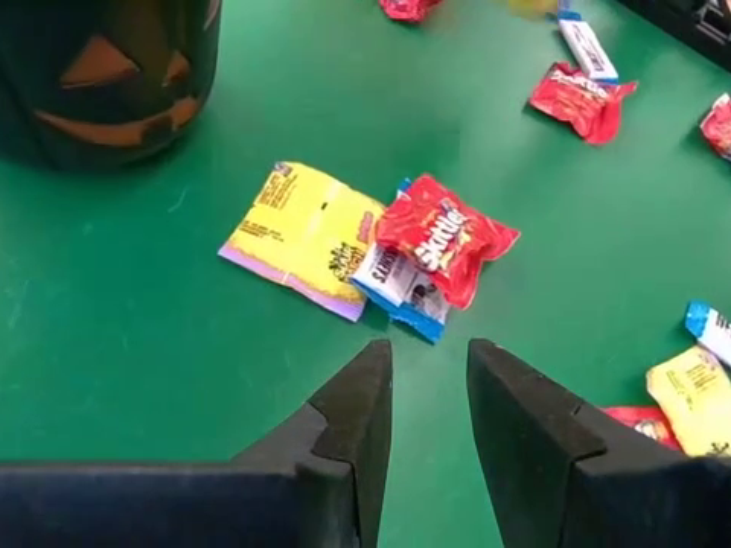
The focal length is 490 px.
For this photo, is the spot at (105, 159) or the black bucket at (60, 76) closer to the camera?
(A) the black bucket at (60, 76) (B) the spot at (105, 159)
(A)
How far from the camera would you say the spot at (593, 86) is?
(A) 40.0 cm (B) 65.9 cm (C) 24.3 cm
(A)
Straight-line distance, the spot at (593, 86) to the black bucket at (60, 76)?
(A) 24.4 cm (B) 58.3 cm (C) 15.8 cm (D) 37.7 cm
(D)
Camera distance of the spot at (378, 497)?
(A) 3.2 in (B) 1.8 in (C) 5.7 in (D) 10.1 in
(A)
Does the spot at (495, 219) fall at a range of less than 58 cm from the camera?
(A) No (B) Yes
(B)
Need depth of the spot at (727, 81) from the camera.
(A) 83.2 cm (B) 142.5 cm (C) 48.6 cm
(C)
